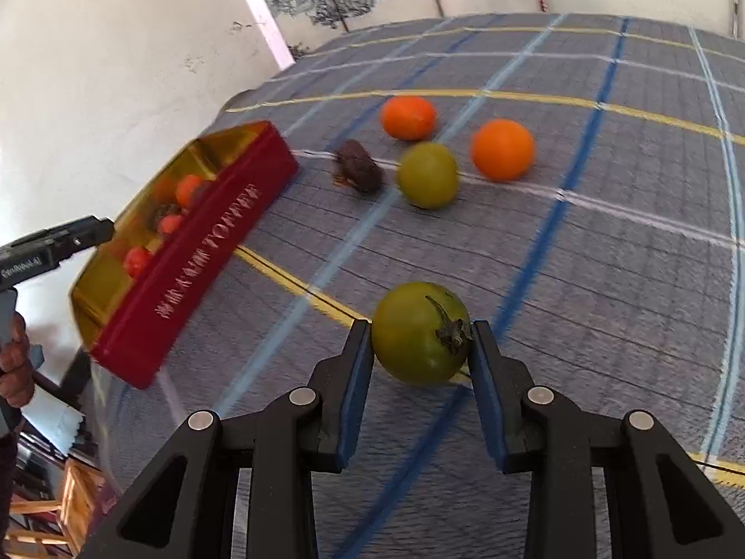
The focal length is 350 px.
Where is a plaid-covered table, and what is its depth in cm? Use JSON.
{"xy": [646, 253], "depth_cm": 13.8}
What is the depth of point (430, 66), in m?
0.37
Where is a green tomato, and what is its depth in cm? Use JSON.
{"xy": [422, 333], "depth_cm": 10.3}
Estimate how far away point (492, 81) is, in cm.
29.9
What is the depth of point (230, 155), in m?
0.33
